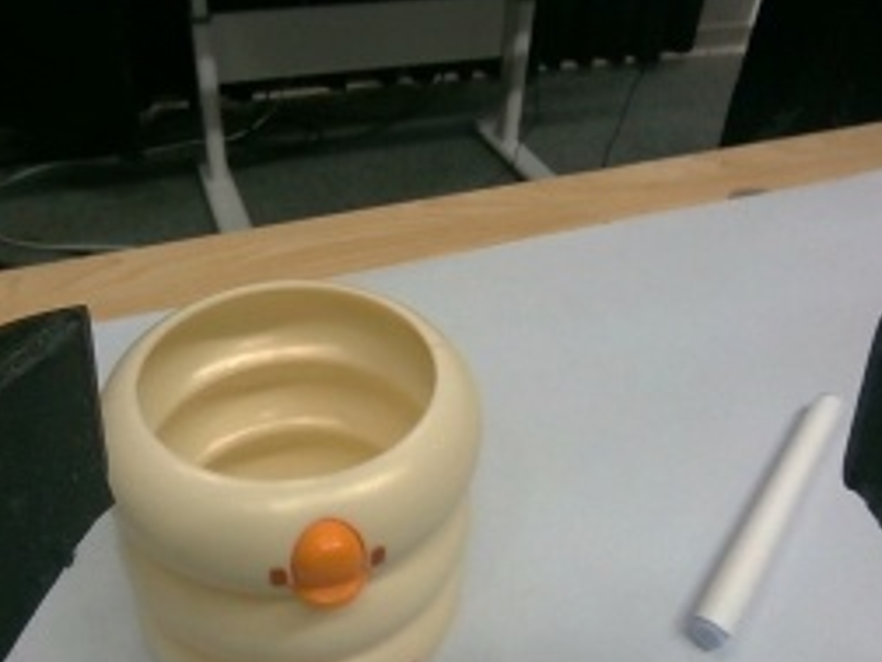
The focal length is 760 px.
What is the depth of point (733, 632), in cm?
24.3
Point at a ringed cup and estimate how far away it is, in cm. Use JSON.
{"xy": [288, 492], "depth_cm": 17.1}
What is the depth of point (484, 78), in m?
2.357
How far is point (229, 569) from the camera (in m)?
0.173
